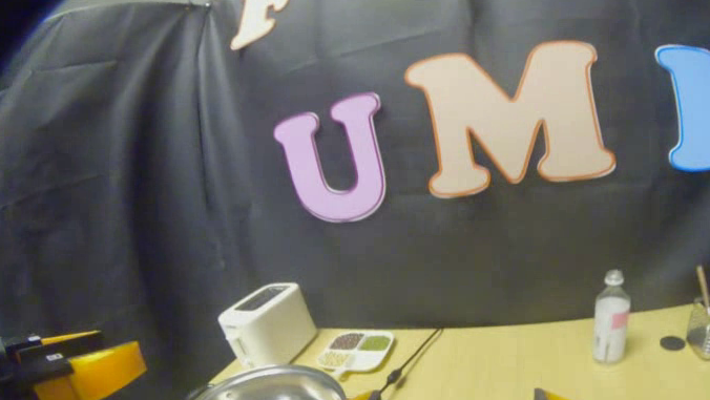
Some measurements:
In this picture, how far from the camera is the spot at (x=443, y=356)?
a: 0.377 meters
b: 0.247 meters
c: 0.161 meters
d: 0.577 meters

d

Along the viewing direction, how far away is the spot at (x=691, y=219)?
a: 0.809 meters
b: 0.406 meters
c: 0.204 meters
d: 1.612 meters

b

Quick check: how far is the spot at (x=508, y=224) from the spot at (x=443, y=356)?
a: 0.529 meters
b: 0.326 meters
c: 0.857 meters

b

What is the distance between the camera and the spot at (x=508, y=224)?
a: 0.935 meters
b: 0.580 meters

b

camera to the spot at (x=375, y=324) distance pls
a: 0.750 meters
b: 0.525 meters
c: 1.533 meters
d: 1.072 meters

a

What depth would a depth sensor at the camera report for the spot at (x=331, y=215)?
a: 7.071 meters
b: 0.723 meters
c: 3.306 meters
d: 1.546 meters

b

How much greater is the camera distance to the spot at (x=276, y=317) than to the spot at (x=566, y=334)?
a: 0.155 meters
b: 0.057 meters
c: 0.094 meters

a

